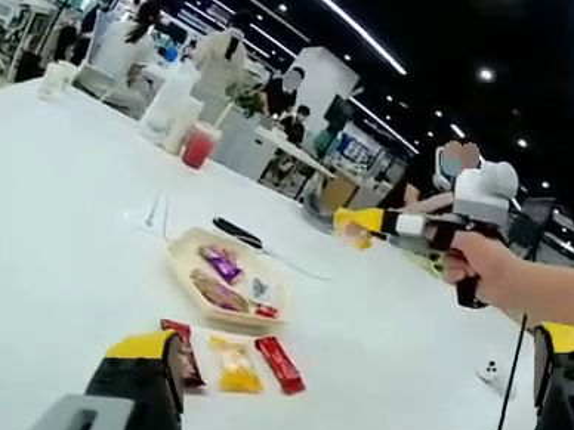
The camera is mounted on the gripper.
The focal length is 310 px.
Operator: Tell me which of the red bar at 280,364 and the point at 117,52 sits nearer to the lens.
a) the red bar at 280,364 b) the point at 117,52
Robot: a
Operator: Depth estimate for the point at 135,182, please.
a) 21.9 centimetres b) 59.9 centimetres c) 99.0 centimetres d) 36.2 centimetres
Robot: b
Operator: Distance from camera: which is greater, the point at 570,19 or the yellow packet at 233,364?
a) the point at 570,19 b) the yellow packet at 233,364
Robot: a
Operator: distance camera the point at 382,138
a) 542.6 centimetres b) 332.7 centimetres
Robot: a
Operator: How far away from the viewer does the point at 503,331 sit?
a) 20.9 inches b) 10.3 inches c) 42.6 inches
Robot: c
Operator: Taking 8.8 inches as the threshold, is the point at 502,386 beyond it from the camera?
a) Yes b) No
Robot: a
